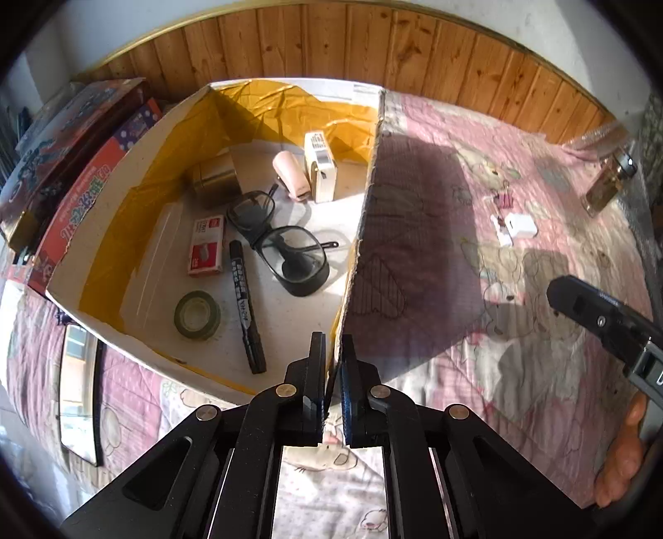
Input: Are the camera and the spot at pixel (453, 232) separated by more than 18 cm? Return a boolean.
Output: true
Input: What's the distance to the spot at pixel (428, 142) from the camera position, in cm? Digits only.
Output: 36.1
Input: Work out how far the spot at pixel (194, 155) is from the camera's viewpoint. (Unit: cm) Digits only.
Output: 27.1
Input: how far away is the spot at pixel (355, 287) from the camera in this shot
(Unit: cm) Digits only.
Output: 24.2
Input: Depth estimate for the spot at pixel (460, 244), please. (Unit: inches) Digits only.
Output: 10.6
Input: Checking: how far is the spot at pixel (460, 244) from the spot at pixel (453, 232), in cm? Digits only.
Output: 1.8
